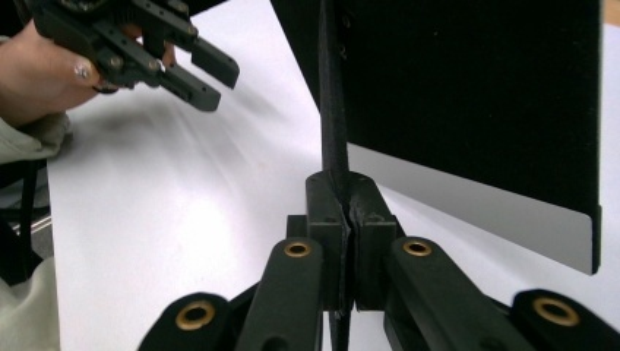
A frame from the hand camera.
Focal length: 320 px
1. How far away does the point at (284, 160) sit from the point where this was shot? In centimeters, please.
The point at (284, 160) sits about 25.5 centimeters away.
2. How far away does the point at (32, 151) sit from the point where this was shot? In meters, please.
It's about 0.289 meters away.
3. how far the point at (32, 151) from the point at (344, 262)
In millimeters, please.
My estimate is 337 millimeters.
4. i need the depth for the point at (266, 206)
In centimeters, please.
Its depth is about 22.8 centimeters.
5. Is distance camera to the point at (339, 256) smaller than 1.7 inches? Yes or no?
no
